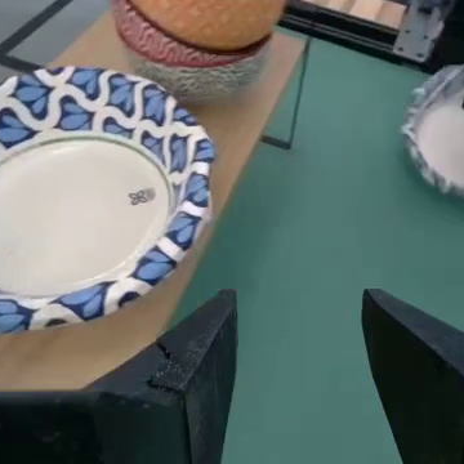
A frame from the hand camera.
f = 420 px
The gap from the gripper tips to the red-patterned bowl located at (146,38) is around 25 centimeters.
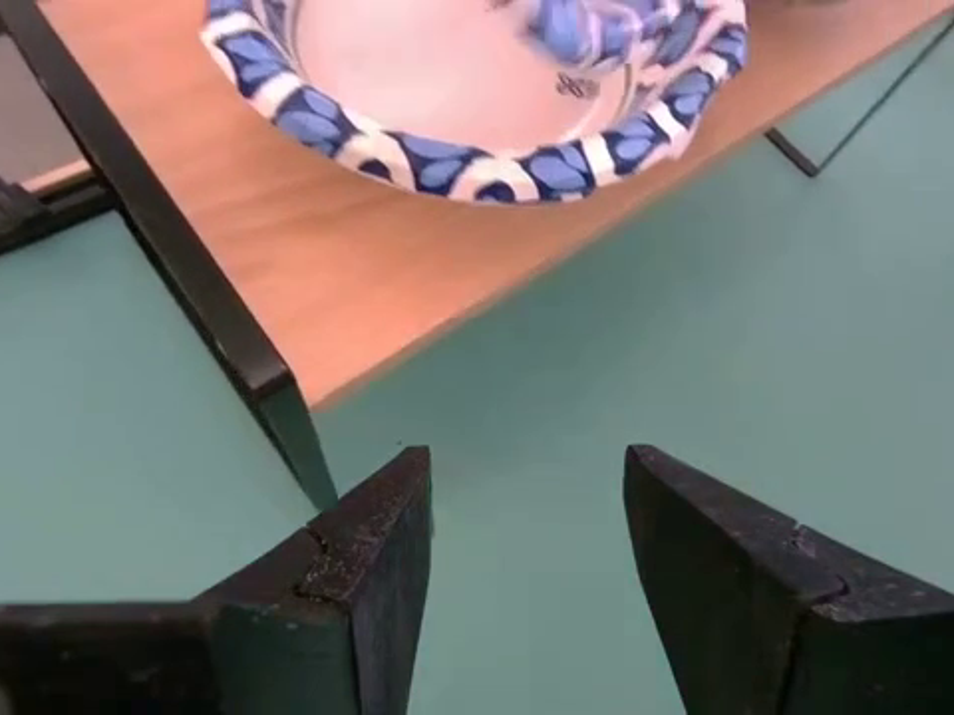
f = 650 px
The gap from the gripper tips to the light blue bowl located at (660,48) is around 19 centimeters.
